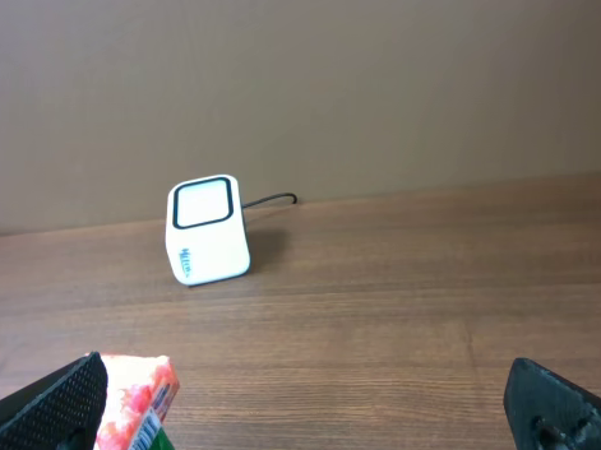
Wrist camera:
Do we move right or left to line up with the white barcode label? Left.
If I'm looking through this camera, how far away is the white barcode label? 0.192 meters.
